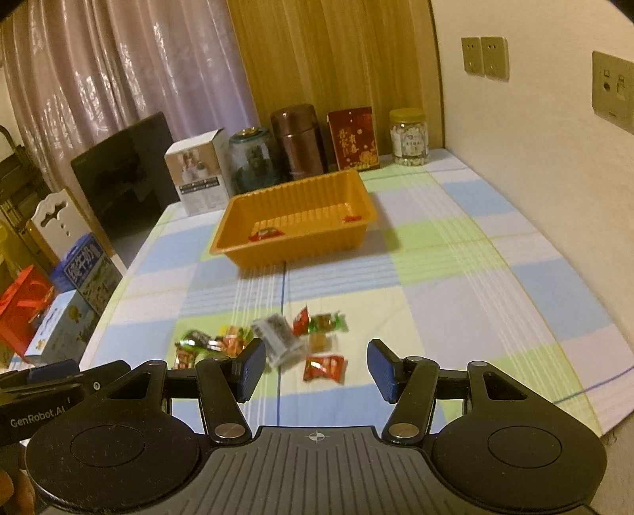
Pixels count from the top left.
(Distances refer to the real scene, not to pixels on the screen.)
Point (244, 284) to point (199, 336), how far? Answer in a sentence. I get 13.8 centimetres.
Which is further into the scene, point (102, 109) or point (457, 390)? Answer in a sentence. Point (102, 109) is further.
Am I right that point (210, 411) is closer to the camera than point (94, 273), or not? Return a boolean. True
From where this photo was taken, how far away is point (244, 284)? Tell me briefly. Estimated at 47.9 centimetres.
How far does the camera sit from point (447, 285)? Answer in a sentence. The depth is 38.7 centimetres.
How far is point (94, 273) located from point (102, 109)? Tell me briefly. About 114.4 centimetres apart.
